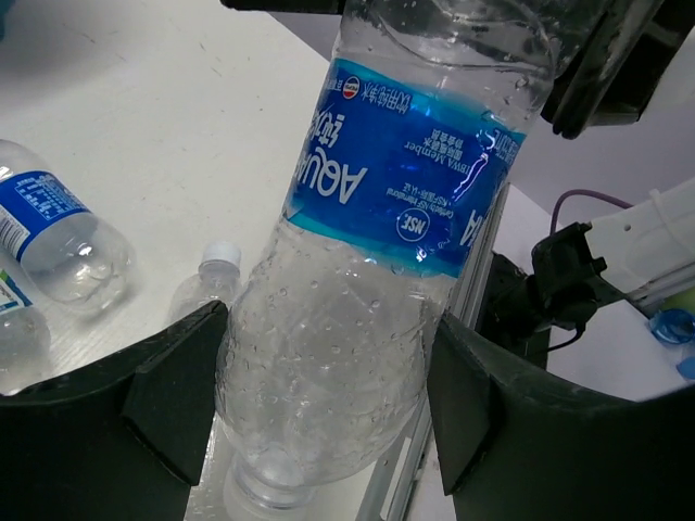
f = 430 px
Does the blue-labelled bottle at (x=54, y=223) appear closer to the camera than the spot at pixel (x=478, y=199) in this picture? no
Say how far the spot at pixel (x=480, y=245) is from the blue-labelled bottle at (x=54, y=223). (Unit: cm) 50.1 centimetres
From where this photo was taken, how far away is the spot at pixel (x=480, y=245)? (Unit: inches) 23.5 inches
